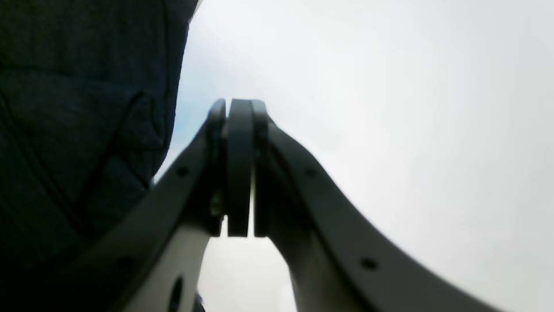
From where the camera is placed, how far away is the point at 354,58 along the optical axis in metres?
0.193

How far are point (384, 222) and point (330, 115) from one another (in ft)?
0.267

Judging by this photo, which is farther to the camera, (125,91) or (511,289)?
(511,289)

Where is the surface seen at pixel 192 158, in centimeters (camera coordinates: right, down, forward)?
(-2.5, 0.1, 9.1)

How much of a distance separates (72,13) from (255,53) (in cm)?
10.0

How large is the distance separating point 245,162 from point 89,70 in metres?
0.125

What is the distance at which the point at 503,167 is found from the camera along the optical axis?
0.754 feet

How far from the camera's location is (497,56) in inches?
8.39

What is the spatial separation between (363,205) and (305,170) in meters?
0.137

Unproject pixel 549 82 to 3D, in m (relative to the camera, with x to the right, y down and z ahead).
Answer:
(0.180, -0.049, 0.225)

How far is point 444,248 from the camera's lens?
0.761 feet

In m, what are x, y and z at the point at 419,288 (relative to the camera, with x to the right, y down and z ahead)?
(0.024, 0.023, 0.057)

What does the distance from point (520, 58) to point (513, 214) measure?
0.107 meters

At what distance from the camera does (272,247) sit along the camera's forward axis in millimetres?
204

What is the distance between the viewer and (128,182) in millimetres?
175

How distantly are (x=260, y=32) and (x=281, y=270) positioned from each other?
149mm

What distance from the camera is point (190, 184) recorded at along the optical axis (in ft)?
0.261

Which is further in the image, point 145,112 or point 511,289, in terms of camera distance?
point 511,289

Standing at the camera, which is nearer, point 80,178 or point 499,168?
point 80,178

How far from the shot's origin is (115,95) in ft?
0.541

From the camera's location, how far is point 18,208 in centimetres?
16.4
